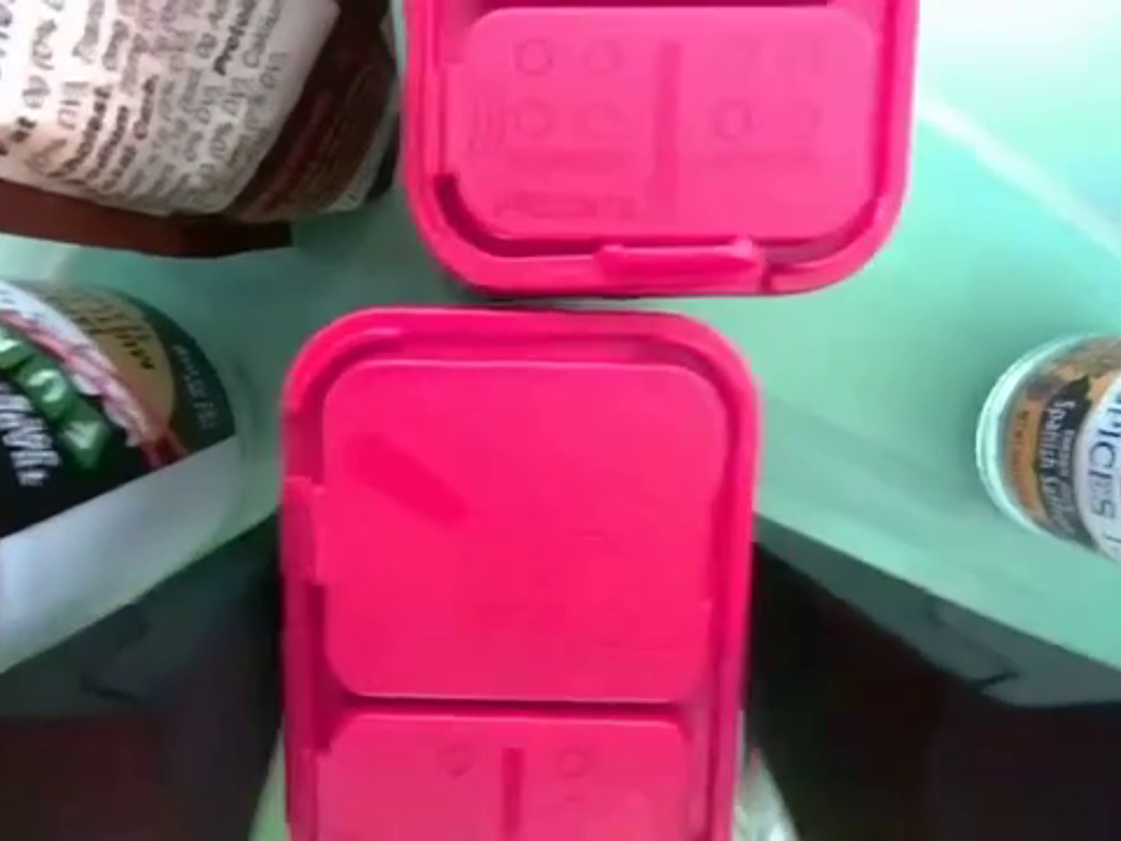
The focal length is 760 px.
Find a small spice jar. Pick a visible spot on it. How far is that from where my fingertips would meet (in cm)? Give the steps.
Where the fingertips would meet: pixel (523, 546), depth ≈ 10.9 cm
Small spice jar: pixel (1096, 456), depth ≈ 12.5 cm
Ahead = object depth - fingertip depth = 12.5 - 10.9 = 1.6 cm
Right of the fingertips ≈ 9.7 cm
Down from the fingertips ≈ -1.2 cm
Straight-line distance = √(ahead² + right² + down²) = √(1.6² + 9.7² + (-1.2)²) = 9.9 cm
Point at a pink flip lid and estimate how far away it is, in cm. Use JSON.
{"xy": [510, 561], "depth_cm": 7.4}
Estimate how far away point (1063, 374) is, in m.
0.138
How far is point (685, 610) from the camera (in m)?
0.074
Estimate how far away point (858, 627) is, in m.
0.071
